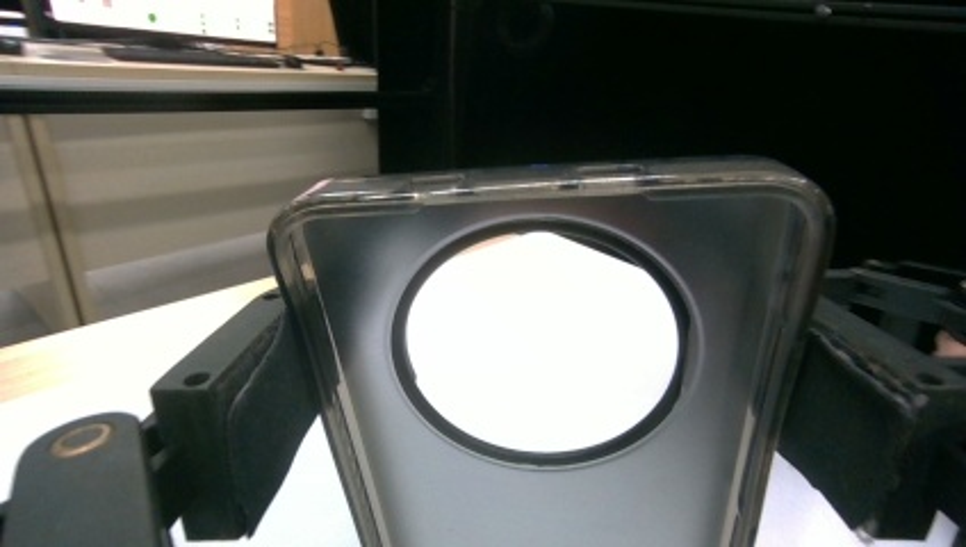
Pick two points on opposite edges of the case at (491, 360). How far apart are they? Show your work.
True size: about 7.5 cm
Endpoints: (313, 368), (796, 348)
Apparent size = sqrt((796 - 313)^2 + (368 - 348)^2) = 483 px
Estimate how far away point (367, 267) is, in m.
0.075
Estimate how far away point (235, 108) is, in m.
1.053
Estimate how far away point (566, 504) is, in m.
0.090
